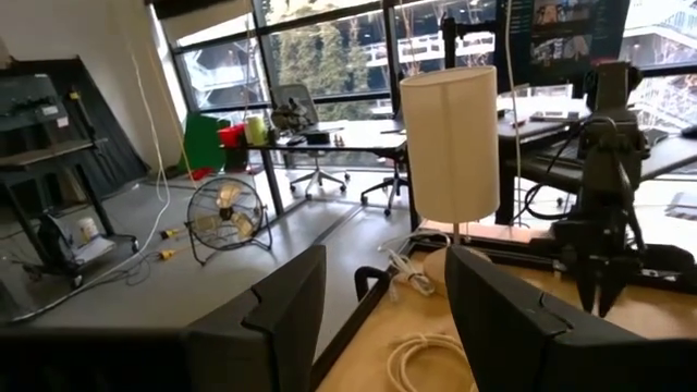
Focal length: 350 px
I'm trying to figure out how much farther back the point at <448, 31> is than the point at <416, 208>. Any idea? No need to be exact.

Roughly 67 cm

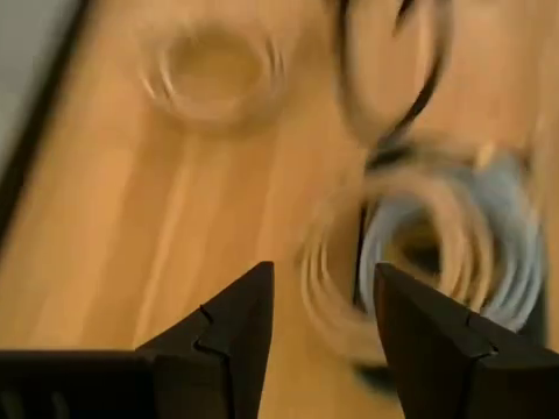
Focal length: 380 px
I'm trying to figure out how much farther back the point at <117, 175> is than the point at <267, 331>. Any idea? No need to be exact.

Roughly 30 cm

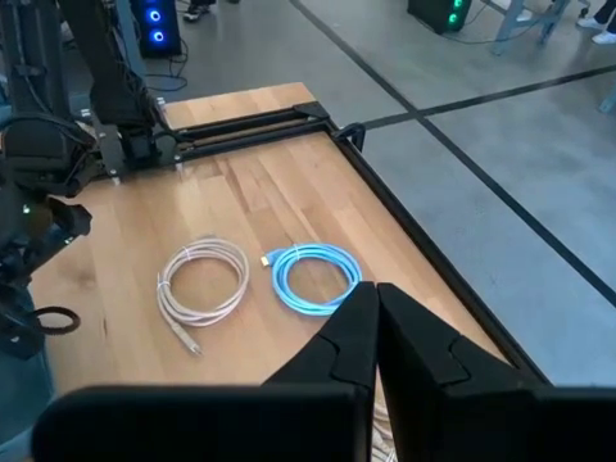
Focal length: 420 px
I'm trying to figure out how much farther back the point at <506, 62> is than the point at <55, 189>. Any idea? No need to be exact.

Roughly 264 cm

